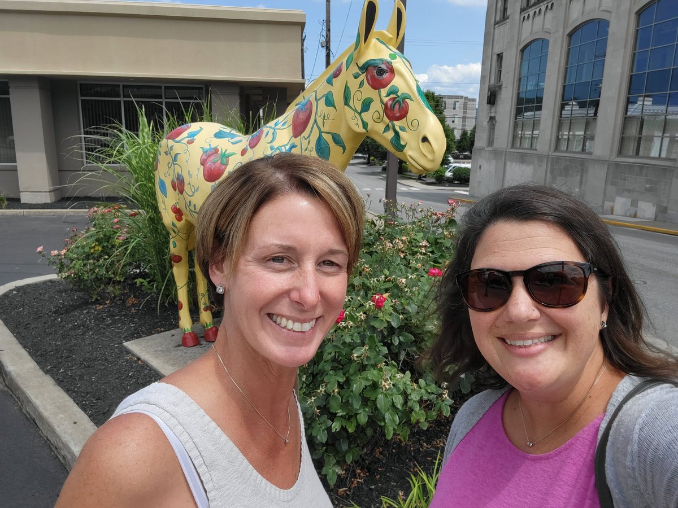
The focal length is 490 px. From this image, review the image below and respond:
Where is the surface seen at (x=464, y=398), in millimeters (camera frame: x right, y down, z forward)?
(833, 964, 3279)

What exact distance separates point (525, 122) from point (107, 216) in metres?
20.3

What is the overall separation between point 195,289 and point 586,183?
55.8 feet

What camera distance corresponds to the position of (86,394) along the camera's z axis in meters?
3.65

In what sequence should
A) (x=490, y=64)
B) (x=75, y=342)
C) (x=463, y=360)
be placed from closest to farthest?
1. (x=463, y=360)
2. (x=75, y=342)
3. (x=490, y=64)

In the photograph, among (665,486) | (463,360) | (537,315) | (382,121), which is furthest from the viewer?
(382,121)

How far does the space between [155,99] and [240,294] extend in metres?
15.0

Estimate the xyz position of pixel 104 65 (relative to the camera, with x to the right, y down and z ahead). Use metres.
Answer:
(-6.32, -5.08, 13.30)

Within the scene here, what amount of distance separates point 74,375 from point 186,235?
4.70ft

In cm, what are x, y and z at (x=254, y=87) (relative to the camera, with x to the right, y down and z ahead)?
(-240, -474, 1398)

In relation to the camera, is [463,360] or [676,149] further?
[676,149]

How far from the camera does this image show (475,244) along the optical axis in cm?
141

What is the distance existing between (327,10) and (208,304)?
90.6ft

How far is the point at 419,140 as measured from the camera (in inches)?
108

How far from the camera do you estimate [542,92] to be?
20.6 m

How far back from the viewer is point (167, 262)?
5.25 metres

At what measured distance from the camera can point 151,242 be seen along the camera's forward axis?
5164 mm

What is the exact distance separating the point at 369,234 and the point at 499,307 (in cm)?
317

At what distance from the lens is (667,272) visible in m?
8.41

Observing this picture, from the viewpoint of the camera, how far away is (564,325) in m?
1.19

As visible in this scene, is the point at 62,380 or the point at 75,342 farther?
the point at 75,342

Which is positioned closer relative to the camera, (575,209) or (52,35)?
(575,209)

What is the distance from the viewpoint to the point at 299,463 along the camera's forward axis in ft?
4.83
